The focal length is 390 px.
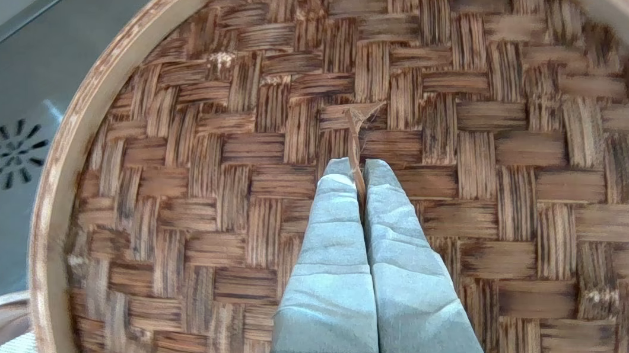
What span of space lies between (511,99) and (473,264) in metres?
0.069

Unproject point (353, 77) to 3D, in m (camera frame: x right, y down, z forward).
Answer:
(0.018, -0.044, 0.173)

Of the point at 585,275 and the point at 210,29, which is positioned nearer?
the point at 585,275

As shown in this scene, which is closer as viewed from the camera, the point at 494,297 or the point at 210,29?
the point at 494,297

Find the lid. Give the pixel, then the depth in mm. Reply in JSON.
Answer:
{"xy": [477, 144], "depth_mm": 155}

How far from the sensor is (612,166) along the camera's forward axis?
0.463 ft

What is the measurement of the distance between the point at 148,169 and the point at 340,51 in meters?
0.104

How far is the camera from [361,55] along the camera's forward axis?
0.573ft

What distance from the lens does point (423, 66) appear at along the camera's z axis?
0.167m

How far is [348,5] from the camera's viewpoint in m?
0.180

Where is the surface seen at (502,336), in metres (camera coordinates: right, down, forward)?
(0.068, 0.058, 0.136)

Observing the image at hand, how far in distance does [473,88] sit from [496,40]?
0.90 inches

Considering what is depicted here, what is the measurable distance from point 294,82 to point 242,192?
55 millimetres

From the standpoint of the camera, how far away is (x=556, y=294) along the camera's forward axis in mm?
136

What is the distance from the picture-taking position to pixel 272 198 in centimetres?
16.6

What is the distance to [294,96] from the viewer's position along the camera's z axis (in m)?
0.177

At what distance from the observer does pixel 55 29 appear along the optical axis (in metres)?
0.481
